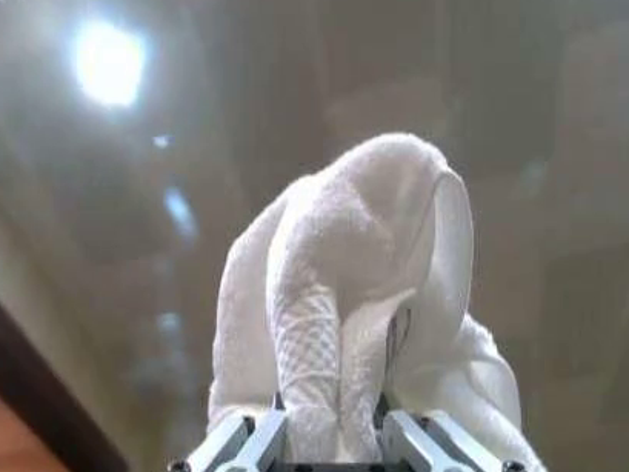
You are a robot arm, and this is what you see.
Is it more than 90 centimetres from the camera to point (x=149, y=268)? Yes
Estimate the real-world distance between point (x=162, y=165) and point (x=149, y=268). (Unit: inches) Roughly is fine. Close to 13 inches.
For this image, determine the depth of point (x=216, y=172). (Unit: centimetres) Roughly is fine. Somewhere near 137 centimetres.
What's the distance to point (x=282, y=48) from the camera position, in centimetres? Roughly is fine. The camera is 117 centimetres from point (x=282, y=48).
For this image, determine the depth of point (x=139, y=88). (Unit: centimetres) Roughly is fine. That's 123 centimetres.
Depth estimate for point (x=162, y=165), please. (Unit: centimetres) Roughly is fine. 135 centimetres from the camera.
